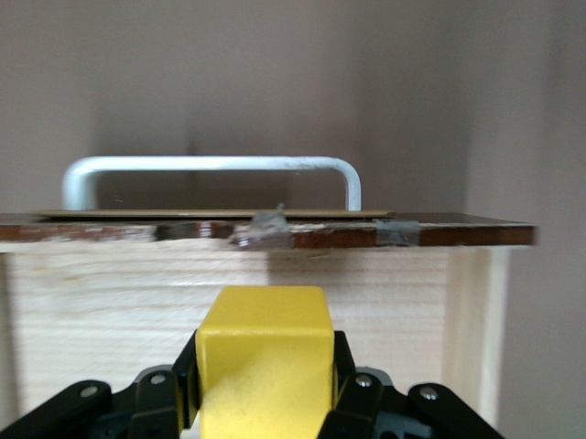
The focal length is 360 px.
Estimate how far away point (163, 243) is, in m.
0.176
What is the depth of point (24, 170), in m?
0.332
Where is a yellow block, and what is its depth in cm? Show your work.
Location: (263, 337)
Endpoints: (197, 362), (332, 362)
Size in pixels = 332 - 197 = 135 px
Real size: about 4.9 cm
Depth = focal length * real size / size in pixels = 360 * 4.9 / 135 = 13.1 cm
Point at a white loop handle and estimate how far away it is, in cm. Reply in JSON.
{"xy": [80, 176], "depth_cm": 19.8}
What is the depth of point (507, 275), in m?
0.355
